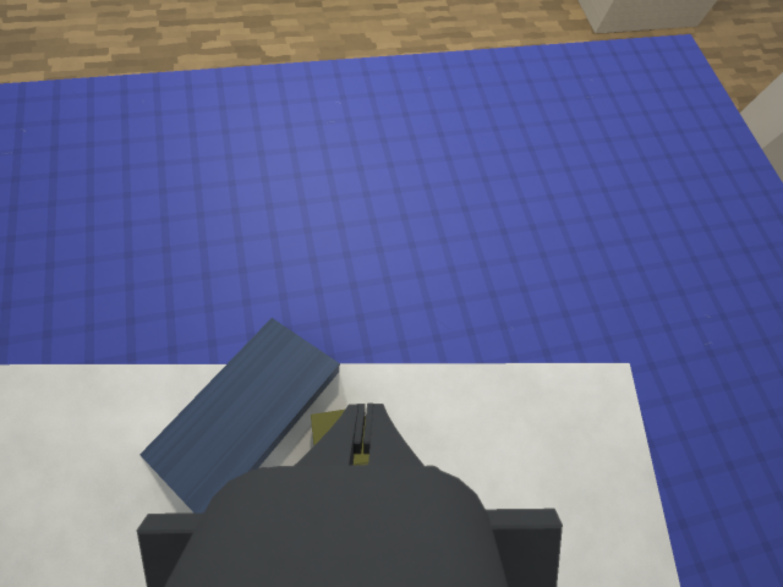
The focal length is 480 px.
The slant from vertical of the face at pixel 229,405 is 70°.
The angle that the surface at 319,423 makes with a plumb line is 90°.
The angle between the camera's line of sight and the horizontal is 66°.
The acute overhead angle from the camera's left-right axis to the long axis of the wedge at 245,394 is 53°.
